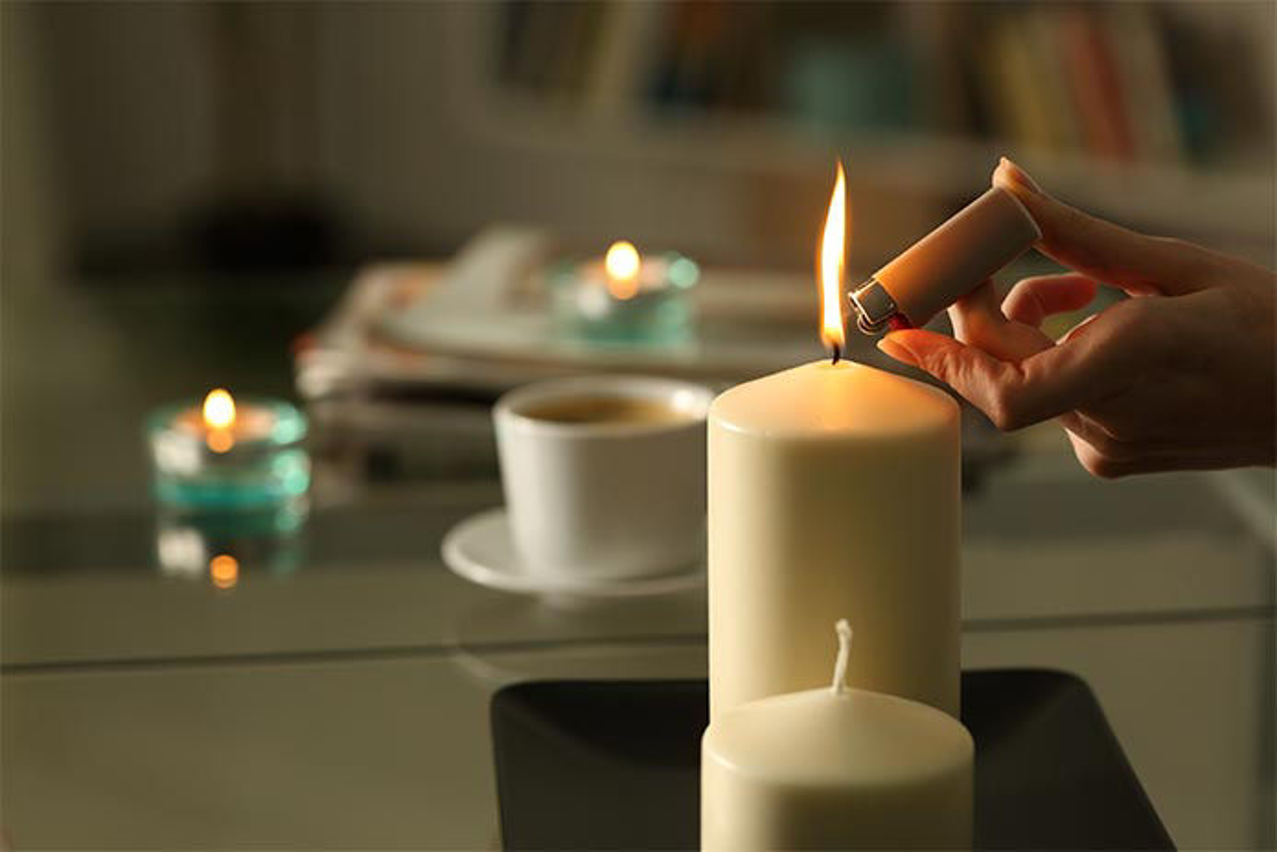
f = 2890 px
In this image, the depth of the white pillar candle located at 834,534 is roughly 78.3 cm.
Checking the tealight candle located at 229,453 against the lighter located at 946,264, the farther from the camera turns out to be the tealight candle.
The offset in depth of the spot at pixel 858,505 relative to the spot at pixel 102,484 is -41.2 cm.
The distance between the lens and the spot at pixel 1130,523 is 111.8 cm.
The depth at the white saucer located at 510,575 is 104.2 cm.
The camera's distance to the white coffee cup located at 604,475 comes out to 101.7 cm.
